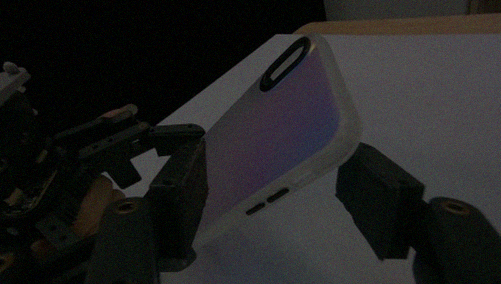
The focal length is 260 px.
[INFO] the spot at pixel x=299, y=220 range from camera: 22.3 centimetres.
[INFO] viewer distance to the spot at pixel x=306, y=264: 19.5 centimetres.
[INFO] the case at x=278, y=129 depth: 10.6 centimetres.
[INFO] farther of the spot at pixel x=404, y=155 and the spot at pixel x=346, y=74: The spot at pixel x=346, y=74.
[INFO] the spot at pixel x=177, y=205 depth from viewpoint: 7.2 centimetres.
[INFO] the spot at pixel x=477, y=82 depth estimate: 25.7 centimetres.
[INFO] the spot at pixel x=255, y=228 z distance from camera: 23.4 centimetres.
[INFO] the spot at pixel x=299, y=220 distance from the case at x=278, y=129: 14.2 centimetres.
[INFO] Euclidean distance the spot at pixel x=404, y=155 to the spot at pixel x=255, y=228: 15.0 centimetres.
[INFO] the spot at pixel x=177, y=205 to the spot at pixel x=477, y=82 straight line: 32.0 centimetres.
